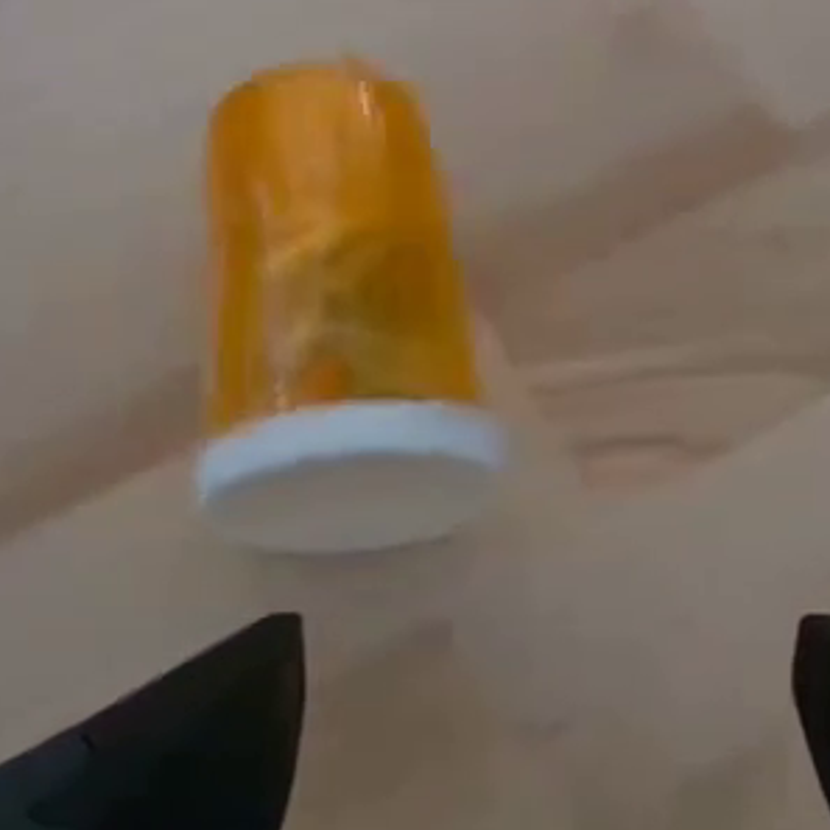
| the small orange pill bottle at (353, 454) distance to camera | 11.9 centimeters |
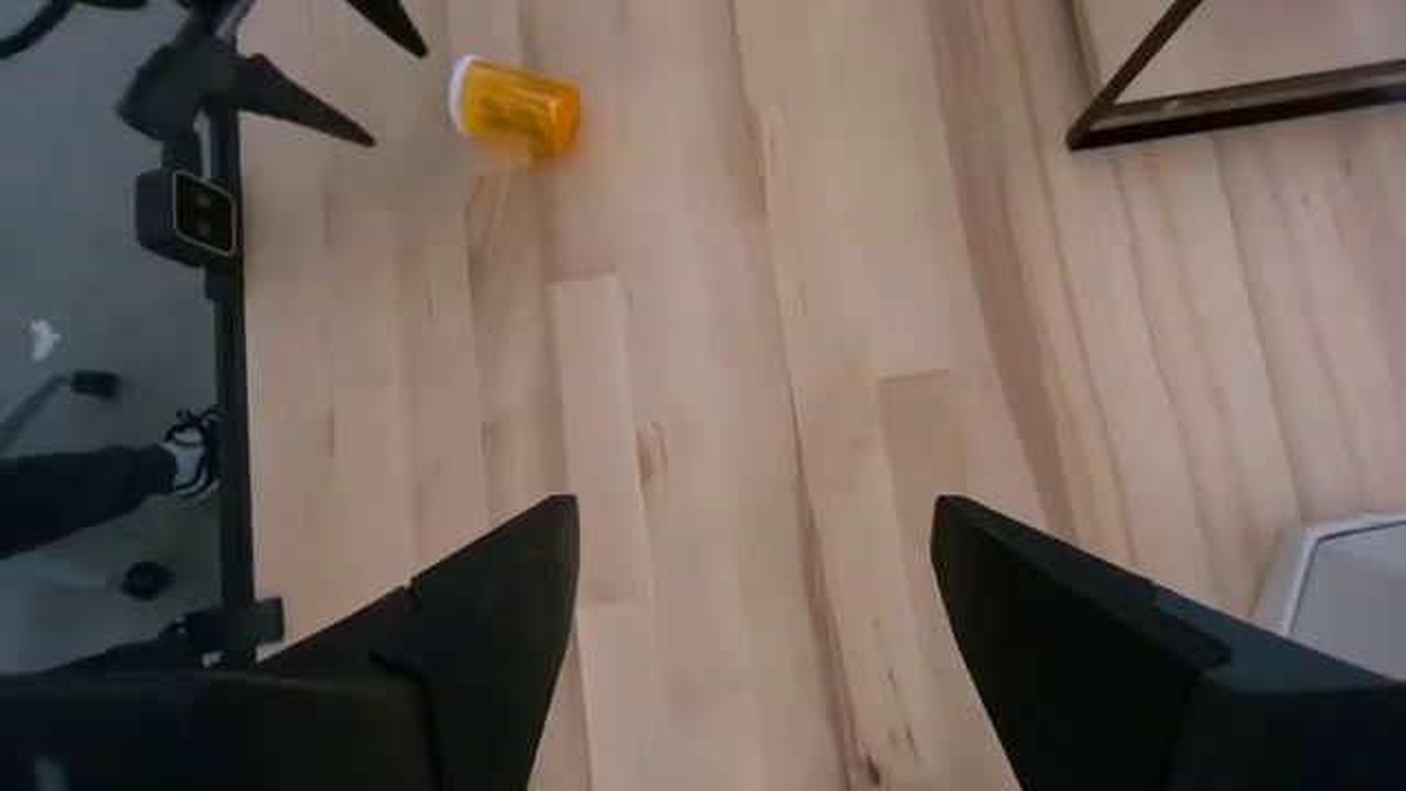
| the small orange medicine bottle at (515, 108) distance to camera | 40.9 centimeters |
